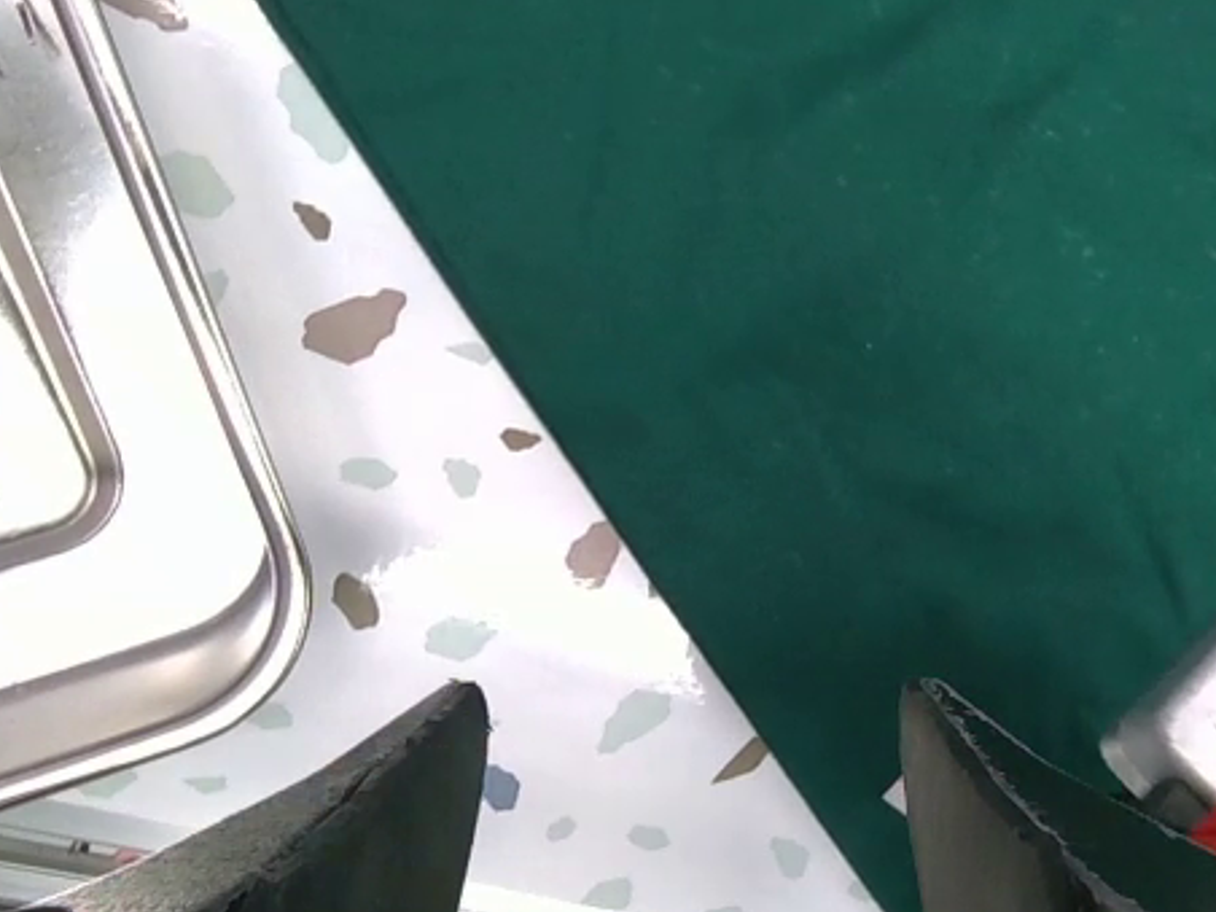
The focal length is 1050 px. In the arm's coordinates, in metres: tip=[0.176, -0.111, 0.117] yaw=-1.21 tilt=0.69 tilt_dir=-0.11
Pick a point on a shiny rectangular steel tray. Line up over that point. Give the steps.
Shiny rectangular steel tray: pixel (92, 590)
Going straight down, the gripper lands at: (549, 532)
Offset right in the image ~ -0.095 m
Offset up in the image ~ -0.005 m
Image right, in the arm's axes = (cos(yaw), sin(yaw)) = (cos(-1.21), sin(-1.21)) = (0.353, -0.936)
Image up, in the arm's axes = (-sin(yaw), cos(yaw)) = (0.936, 0.353)
Move = offset right * image right + offset up * image up = -0.095 * (0.353, -0.936) + (-0.005) * (0.936, 0.353) = (-0.038, 0.087) m
Target = tip + move = (0.176, -0.111) + (-0.038, 0.087) = (0.138, -0.024) m
Length of the move = sqrt((-0.038)**2 + 0.087**2) = 0.095 m
Already lined up (within 0.02 m)? 0.095 >= 0.02, so no
